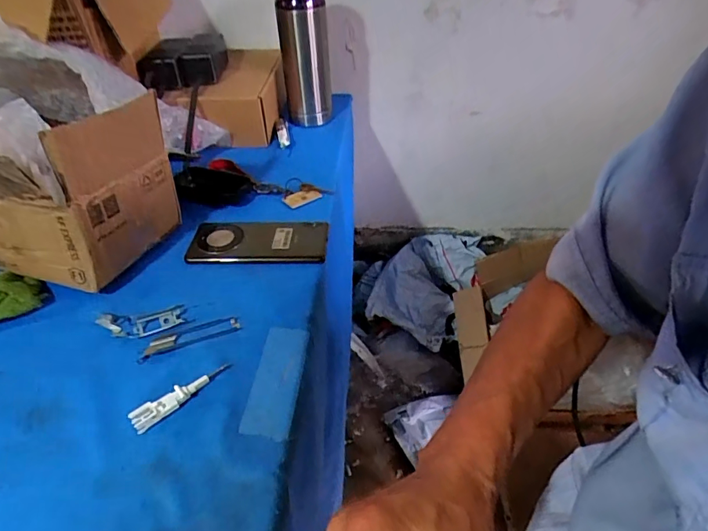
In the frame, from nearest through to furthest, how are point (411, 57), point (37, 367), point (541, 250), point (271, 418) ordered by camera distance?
point (271, 418)
point (37, 367)
point (411, 57)
point (541, 250)

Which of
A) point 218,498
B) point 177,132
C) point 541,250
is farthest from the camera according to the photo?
point 541,250

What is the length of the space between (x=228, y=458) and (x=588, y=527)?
27.0 centimetres

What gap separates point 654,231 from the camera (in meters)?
0.281

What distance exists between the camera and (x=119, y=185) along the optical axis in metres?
0.473

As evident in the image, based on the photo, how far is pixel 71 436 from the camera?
0.371 meters

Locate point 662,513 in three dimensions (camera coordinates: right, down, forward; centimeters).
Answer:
(20.9, 16.9, 30.9)

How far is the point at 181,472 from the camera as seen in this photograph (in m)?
0.343

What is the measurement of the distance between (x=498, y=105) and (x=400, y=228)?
0.352m

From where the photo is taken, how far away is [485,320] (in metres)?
0.984

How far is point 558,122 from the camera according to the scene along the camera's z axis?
92.7 centimetres

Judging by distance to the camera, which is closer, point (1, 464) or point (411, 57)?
point (1, 464)

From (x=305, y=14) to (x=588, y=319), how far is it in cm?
56.9

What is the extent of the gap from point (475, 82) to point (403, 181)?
0.254 metres

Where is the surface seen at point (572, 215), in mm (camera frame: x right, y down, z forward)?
(512, -116, 1067)

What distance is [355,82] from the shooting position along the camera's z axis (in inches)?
37.89

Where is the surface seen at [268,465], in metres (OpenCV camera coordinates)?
(-0.065, 0.152, 0.346)

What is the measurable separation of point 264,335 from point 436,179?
0.690m

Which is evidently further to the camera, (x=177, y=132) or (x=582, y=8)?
(x=582, y=8)

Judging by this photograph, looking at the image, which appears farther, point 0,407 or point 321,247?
point 321,247

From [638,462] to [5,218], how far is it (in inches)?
23.54

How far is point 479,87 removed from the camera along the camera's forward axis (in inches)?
34.84

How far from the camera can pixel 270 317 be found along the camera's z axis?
1.511 ft
